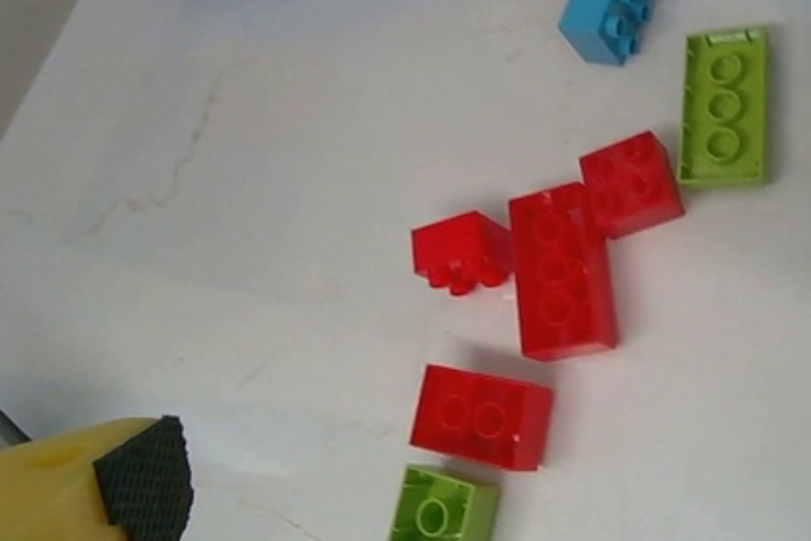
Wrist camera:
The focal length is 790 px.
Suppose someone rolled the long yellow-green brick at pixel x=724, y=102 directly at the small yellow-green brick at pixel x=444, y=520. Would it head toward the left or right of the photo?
left
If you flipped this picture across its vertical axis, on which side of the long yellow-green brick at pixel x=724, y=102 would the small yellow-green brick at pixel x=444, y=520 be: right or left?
right
